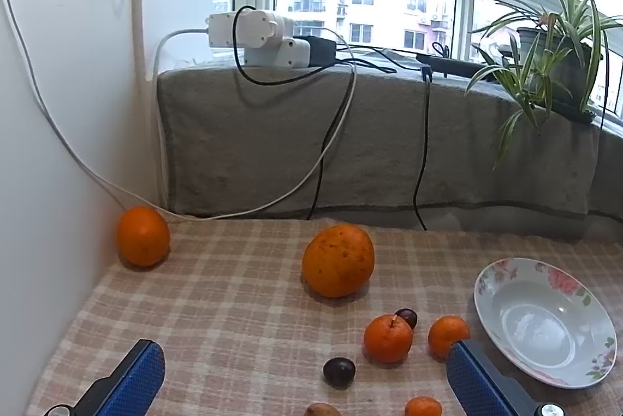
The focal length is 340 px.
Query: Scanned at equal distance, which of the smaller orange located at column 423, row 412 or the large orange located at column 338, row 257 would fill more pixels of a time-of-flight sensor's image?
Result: The large orange
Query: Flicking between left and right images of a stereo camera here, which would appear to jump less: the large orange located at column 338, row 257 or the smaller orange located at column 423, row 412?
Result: The large orange
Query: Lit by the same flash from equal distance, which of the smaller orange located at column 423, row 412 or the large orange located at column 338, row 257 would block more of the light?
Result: The large orange
